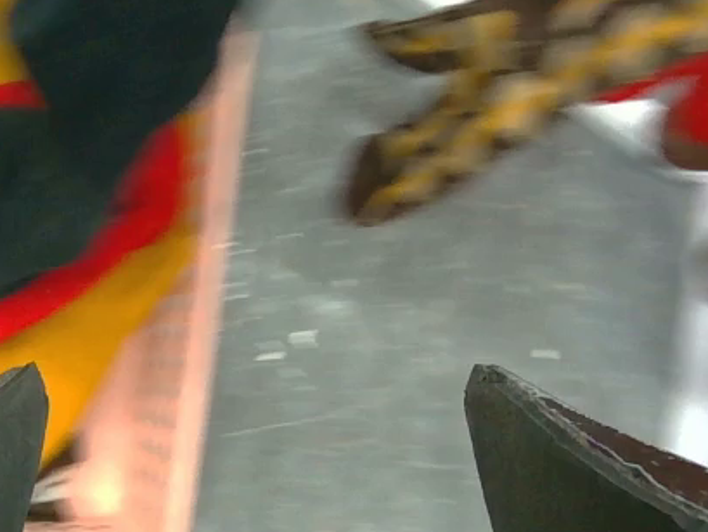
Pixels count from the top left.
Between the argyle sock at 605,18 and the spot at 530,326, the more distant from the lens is the spot at 530,326.
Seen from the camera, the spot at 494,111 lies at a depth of 35 centimetres.
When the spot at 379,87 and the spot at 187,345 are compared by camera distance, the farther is the spot at 379,87.
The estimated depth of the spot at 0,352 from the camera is 33 centimetres.
